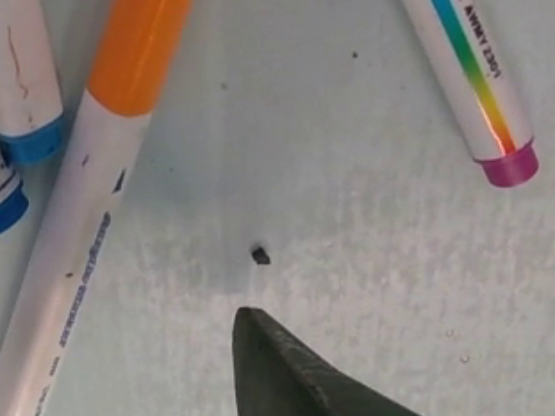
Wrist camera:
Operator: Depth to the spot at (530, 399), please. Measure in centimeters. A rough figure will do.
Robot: Around 18 centimeters.
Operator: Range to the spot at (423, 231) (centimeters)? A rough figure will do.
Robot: Around 16 centimeters.
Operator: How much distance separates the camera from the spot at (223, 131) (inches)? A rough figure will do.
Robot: Around 6 inches.
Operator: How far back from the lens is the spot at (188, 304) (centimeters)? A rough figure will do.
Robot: Around 16 centimeters.
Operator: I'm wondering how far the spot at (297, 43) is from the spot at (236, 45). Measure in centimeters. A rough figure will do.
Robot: Around 1 centimeter.
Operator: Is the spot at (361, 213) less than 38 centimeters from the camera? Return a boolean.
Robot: True
